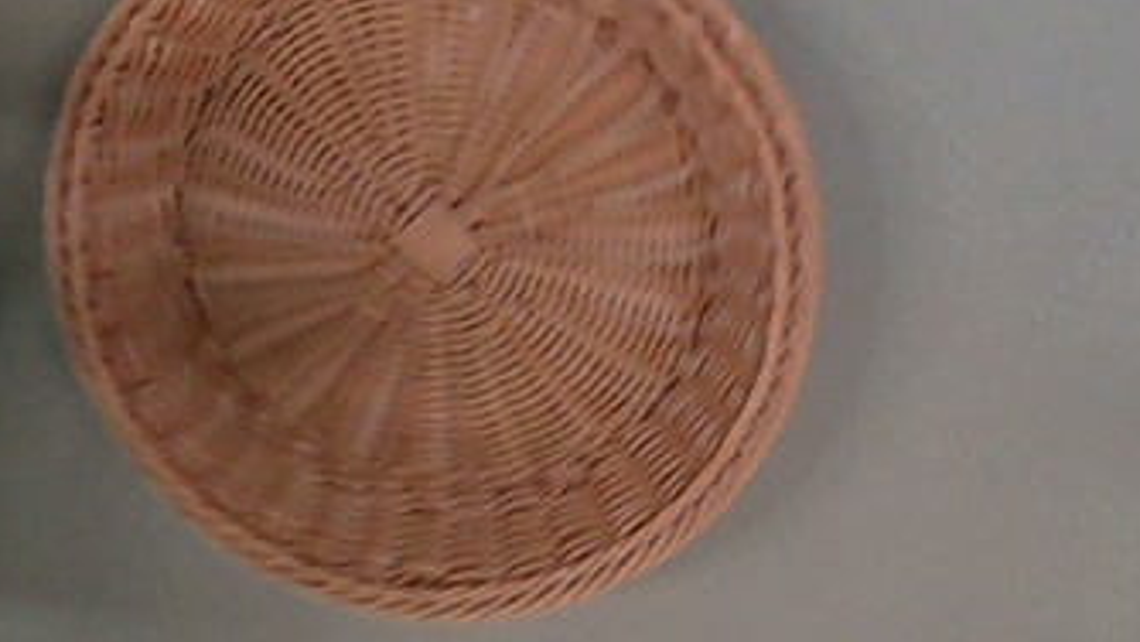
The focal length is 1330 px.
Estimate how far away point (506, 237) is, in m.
0.527
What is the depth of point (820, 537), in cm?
56.0
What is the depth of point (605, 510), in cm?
52.5
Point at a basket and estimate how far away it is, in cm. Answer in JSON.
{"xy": [438, 254], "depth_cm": 53.3}
